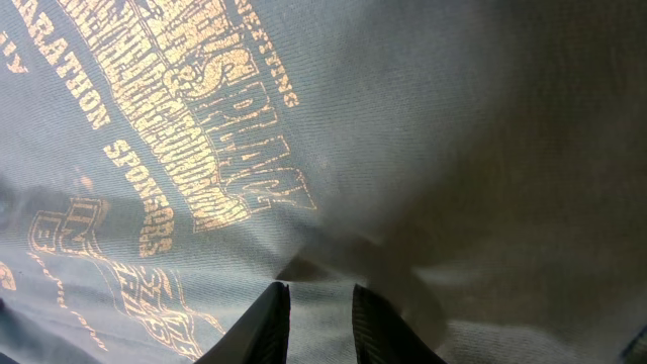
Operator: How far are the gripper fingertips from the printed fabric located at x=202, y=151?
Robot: It's 2.1 inches.
